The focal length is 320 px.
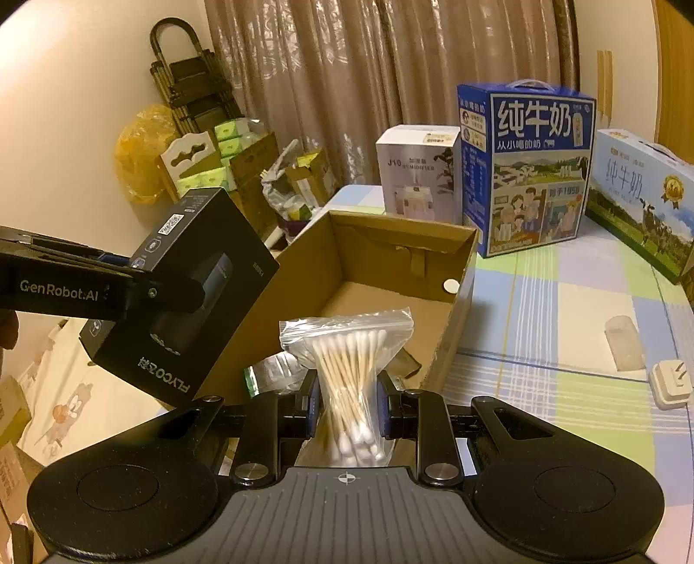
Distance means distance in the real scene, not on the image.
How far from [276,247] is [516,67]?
4.361 feet

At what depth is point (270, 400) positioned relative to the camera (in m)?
0.088

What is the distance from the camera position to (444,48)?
41.66 inches

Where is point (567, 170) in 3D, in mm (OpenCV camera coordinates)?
(364, -213, 412)

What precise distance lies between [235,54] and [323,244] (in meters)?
1.807

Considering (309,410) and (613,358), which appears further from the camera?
(613,358)

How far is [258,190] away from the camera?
126.0 centimetres

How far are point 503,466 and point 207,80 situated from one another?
2136mm

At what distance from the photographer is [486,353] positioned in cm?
38.1

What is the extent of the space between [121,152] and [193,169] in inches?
16.68

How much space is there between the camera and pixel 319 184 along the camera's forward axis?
117.9cm

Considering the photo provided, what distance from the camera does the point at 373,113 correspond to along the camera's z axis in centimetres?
145.9

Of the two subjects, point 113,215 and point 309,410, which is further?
point 113,215

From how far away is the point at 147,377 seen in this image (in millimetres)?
154

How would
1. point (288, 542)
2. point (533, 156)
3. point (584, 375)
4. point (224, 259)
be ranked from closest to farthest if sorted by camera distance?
point (288, 542) < point (224, 259) < point (584, 375) < point (533, 156)

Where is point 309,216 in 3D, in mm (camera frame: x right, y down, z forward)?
(-139, -315, 1201)

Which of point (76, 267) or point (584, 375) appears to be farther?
point (584, 375)

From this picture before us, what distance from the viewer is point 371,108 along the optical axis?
1442 millimetres

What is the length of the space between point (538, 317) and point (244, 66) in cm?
196.8

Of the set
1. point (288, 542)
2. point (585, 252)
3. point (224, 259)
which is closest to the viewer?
point (288, 542)

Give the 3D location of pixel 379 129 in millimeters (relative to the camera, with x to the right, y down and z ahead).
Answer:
(167, -872, 1493)

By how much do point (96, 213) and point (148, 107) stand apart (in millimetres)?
580

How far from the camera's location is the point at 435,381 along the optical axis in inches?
10.70
